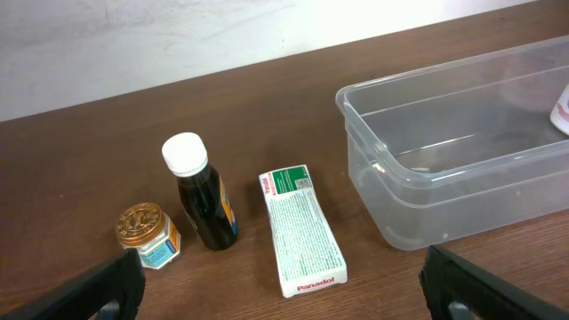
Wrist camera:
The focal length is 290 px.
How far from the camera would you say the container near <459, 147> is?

331 millimeters.

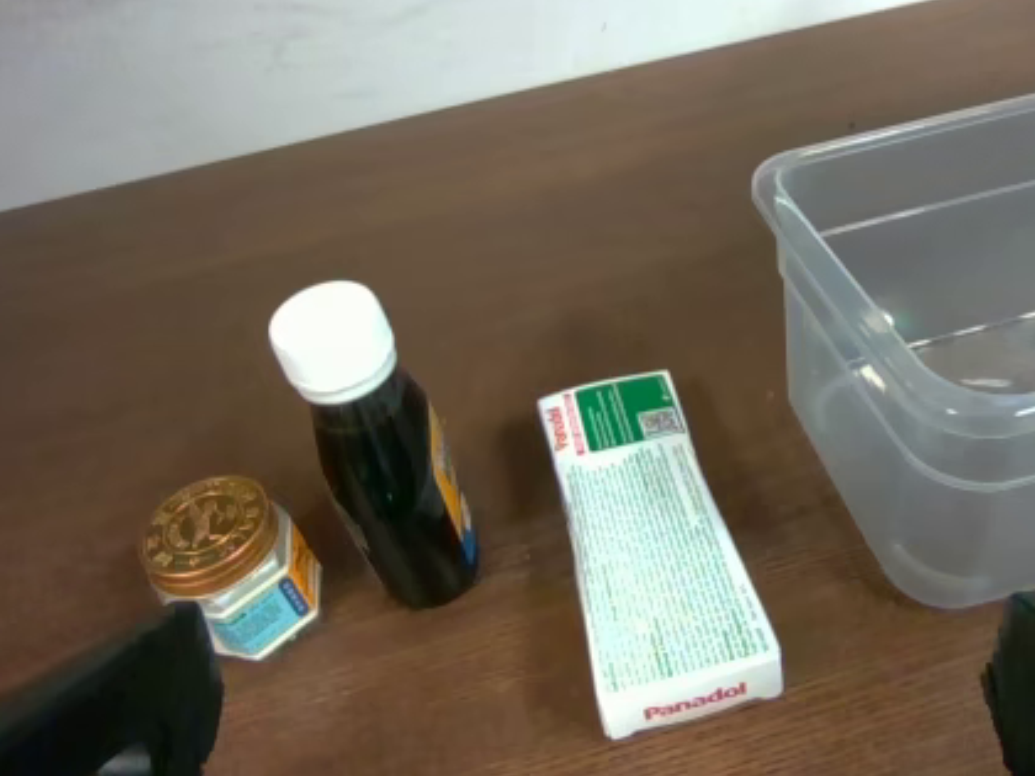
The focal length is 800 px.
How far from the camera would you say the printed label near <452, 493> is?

256 millimeters.

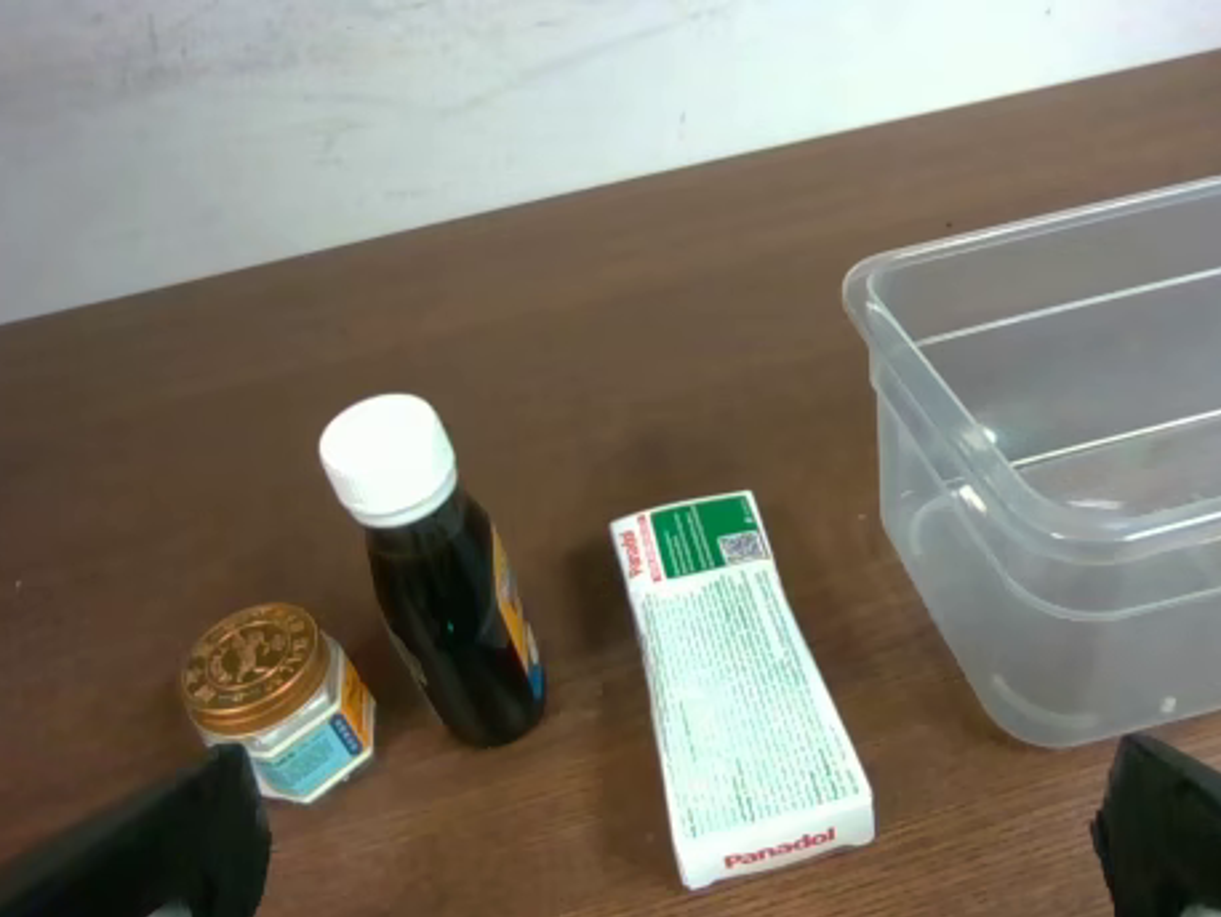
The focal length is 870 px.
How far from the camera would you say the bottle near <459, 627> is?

236 millimeters.

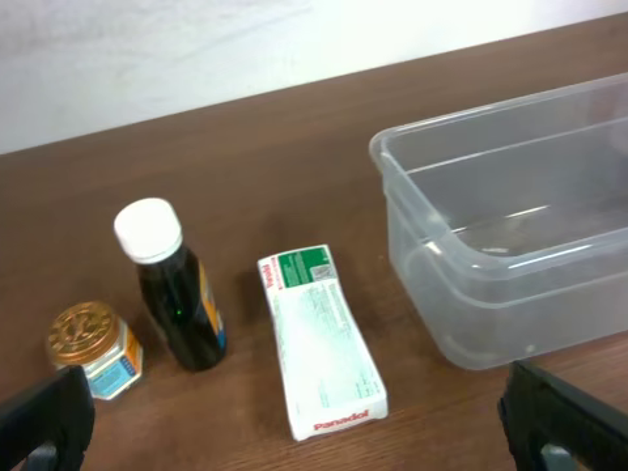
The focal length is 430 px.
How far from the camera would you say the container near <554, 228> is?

324 millimeters.

